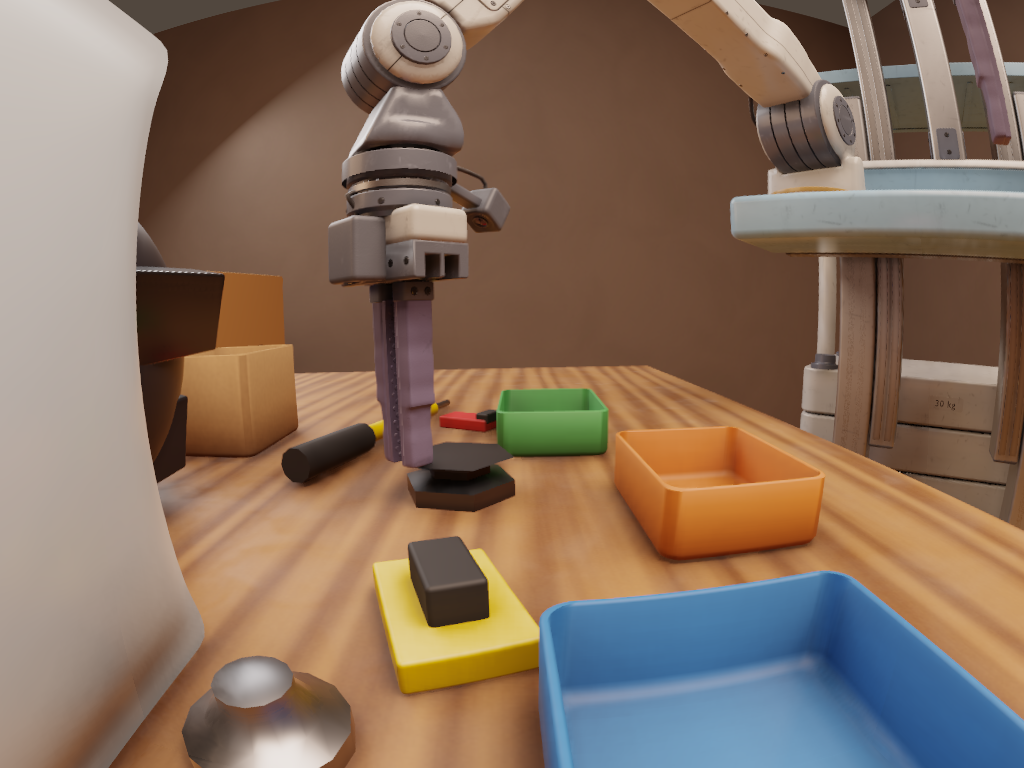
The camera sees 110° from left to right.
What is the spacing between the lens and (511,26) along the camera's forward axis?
7.818 feet

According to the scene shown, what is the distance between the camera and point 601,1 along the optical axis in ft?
7.766

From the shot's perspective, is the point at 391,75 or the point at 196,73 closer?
the point at 391,75

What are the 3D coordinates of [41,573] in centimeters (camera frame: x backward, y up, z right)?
(-7.4, -3.9, -9.6)

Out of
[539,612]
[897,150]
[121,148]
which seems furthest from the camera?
[897,150]

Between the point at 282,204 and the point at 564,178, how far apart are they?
146.1 centimetres

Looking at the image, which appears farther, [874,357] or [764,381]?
[764,381]

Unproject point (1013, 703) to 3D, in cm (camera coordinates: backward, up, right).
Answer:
(-9.4, -10.4, 16.3)

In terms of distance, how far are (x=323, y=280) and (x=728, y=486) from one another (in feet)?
8.587

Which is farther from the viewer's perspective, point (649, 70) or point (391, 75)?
point (649, 70)

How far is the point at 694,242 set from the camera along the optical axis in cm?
257.4

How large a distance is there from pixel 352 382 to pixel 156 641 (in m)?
0.785

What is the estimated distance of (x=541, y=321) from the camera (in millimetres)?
2613

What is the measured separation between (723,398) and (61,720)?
27.99 inches

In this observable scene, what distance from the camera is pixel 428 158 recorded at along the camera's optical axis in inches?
10.70

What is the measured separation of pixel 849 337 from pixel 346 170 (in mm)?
697

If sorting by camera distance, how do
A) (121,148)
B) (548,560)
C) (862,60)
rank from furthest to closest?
(862,60), (548,560), (121,148)

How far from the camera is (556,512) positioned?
0.306 metres

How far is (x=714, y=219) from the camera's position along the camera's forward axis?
255.9 cm

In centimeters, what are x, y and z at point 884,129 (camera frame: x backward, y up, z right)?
(-56.7, 36.3, 53.1)

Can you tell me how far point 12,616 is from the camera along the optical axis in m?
0.062

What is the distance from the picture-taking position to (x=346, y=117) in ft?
7.982

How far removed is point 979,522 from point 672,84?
2.850 meters
